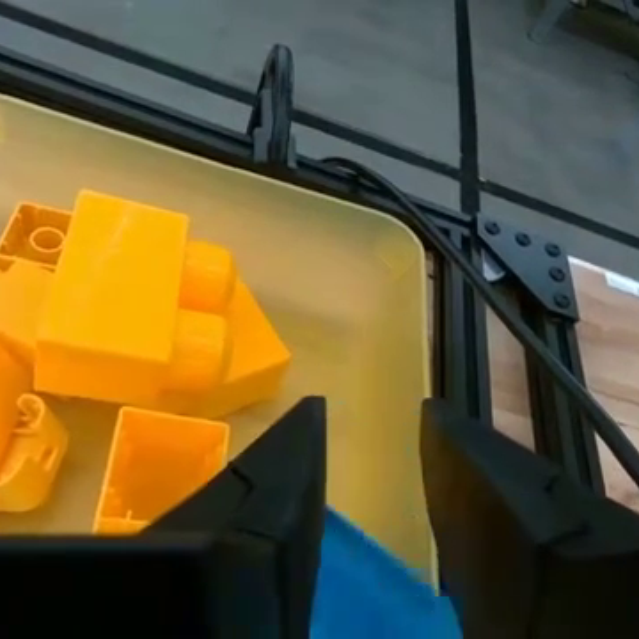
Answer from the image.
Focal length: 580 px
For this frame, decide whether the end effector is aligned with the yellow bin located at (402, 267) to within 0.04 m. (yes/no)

yes

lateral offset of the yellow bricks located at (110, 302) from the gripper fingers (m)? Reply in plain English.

Approximately 0.075 m left.

